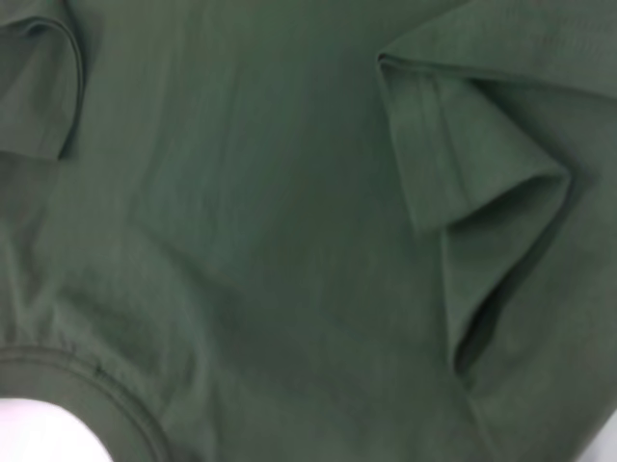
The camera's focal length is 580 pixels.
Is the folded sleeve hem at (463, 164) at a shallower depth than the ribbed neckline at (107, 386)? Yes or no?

yes

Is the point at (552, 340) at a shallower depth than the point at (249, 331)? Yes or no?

yes

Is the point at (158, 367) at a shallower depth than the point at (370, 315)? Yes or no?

no

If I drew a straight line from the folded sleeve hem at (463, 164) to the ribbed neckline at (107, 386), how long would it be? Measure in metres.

Best guess: 0.206m.

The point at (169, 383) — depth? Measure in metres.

Somewhere near 0.279m.

